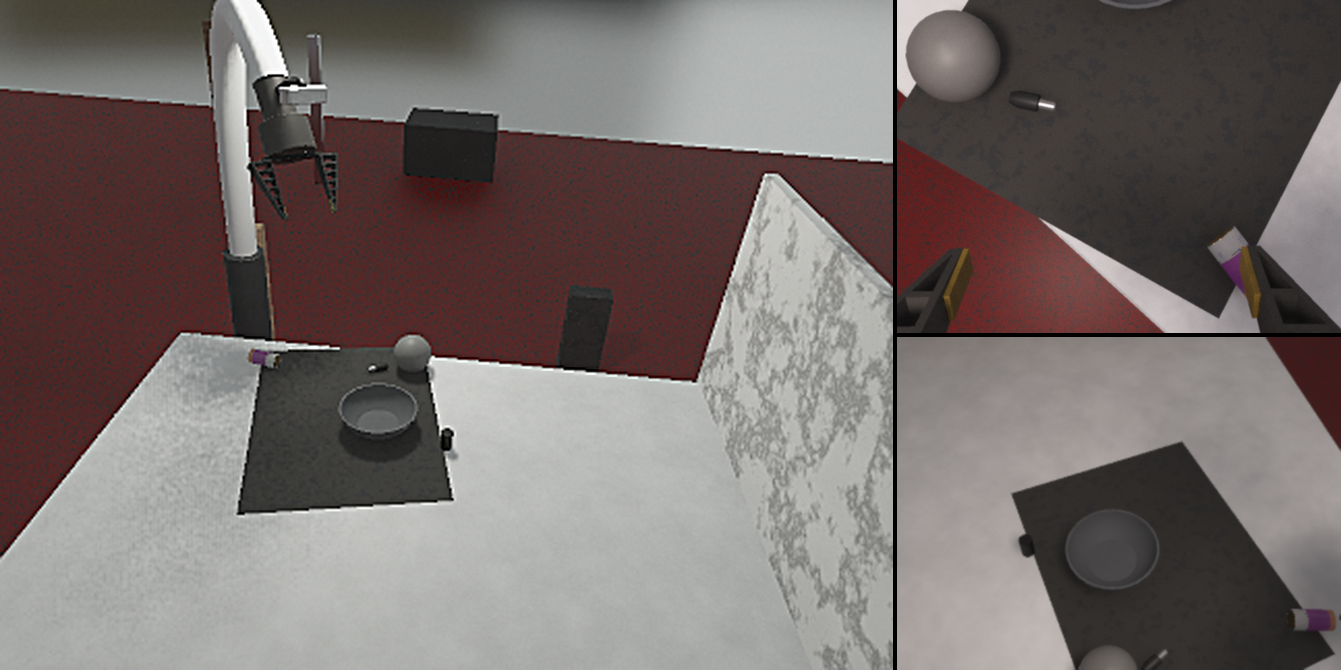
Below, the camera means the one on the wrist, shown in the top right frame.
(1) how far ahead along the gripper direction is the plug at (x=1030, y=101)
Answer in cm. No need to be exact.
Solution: 27 cm.
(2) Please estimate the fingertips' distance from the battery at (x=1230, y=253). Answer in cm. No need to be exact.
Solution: 26 cm.
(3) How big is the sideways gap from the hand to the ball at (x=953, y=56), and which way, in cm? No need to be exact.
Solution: Left 11 cm.
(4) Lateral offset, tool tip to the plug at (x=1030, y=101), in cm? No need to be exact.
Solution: Left 7 cm.
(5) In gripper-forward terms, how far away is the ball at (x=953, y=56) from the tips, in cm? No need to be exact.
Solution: 24 cm.
